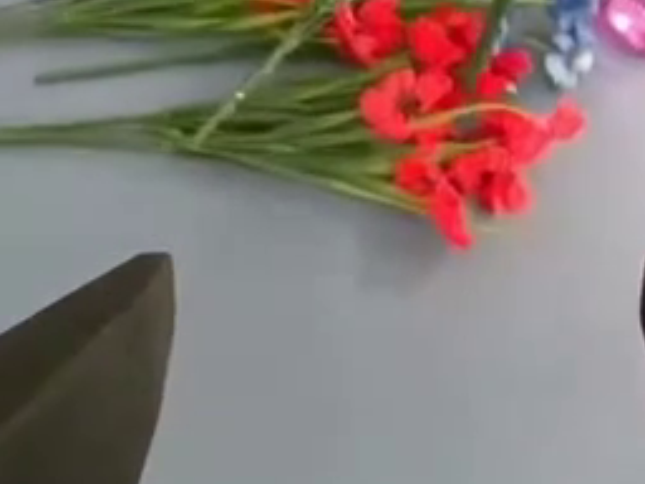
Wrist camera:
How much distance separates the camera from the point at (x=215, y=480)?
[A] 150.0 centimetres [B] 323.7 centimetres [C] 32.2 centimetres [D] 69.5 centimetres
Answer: C
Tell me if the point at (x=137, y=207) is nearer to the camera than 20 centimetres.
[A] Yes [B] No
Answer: B
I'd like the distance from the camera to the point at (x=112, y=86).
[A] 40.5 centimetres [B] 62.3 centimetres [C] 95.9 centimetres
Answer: A
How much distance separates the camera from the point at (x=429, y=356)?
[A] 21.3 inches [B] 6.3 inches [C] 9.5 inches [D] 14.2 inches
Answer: D
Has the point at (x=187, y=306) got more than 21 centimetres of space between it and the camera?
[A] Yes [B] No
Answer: A
